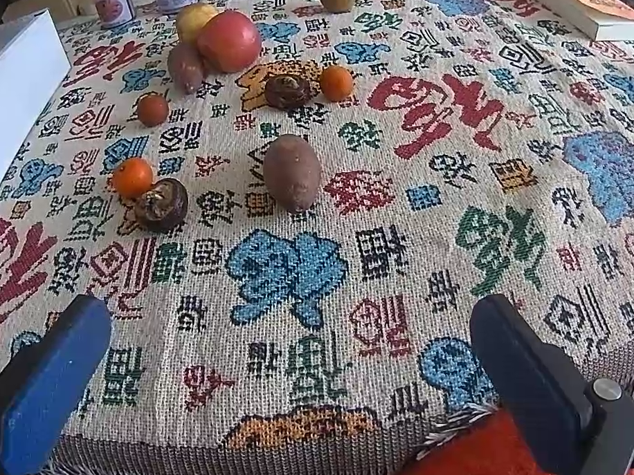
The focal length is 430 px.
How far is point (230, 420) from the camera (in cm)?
18.9
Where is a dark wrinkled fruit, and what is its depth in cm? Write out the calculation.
Position in the image: (163, 206)
Edges: (142, 225), (185, 189)
Apparent size = √((185 − 142)² + (225 − 189)²) = 56 px
Real size ≈ 4.0 cm
Distance from the camera = focal length × real size / apparent size = 430 × 4.0 / 56 = 30.7 cm
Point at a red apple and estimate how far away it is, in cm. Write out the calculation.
Position in the image: (229, 41)
Edges: (209, 64), (251, 21)
Apparent size = √((251 − 209)² + (64 − 21)²) = 60 px
Real size ≈ 6.3 cm
Distance from the camera = focal length × real size / apparent size = 430 × 6.3 / 60 = 45.1 cm
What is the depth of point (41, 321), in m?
0.25
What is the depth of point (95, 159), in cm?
37.5
